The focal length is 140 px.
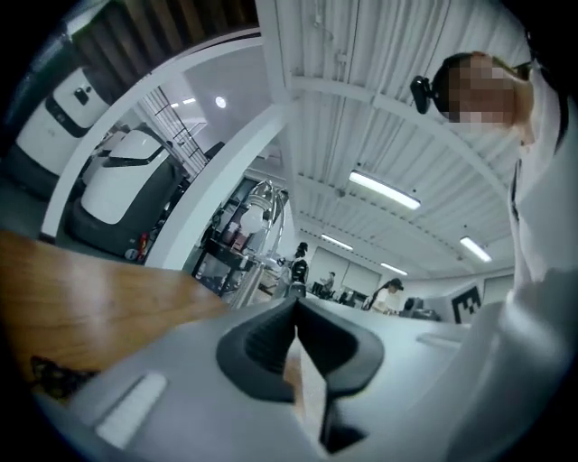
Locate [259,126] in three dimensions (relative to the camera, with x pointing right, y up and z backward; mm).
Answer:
(-319, 1035, -1137)

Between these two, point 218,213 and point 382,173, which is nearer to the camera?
point 382,173

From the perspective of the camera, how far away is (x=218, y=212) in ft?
10.80

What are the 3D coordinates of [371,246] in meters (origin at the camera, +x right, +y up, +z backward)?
(2.401, -0.482, -3.745)

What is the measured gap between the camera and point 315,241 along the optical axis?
4.94 meters

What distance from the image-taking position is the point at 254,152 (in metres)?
1.20

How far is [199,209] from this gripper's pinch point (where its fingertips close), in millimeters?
1114

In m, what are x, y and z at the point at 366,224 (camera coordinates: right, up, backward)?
(1.807, 0.161, -3.069)

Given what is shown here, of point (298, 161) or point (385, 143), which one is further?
point (298, 161)

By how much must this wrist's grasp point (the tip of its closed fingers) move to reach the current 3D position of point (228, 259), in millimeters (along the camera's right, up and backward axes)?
(-651, -240, -1192)

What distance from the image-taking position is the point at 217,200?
1.06 meters

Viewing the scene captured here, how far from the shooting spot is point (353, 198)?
2.50 metres

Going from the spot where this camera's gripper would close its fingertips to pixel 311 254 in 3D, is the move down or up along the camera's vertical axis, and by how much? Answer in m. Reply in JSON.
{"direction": "down", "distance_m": 0.783}

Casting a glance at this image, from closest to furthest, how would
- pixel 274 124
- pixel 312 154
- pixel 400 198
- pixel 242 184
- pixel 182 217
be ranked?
pixel 182 217, pixel 274 124, pixel 400 198, pixel 312 154, pixel 242 184

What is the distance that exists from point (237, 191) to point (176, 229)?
710.8cm

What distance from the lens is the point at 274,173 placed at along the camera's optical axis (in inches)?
256.14

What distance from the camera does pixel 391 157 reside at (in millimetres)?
1429

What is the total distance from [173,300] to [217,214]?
11.304ft

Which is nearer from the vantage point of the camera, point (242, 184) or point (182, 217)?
point (182, 217)

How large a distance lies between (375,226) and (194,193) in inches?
133.96

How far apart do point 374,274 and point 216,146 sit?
559.8cm

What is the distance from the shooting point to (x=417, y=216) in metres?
1.95

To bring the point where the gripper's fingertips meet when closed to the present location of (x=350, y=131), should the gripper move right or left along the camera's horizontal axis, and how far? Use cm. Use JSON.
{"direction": "right", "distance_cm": 74.0}

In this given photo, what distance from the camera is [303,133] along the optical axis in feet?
5.79

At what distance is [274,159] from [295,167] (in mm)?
3884

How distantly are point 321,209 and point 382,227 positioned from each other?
61.52 inches

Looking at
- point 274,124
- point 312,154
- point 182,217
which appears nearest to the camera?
point 182,217
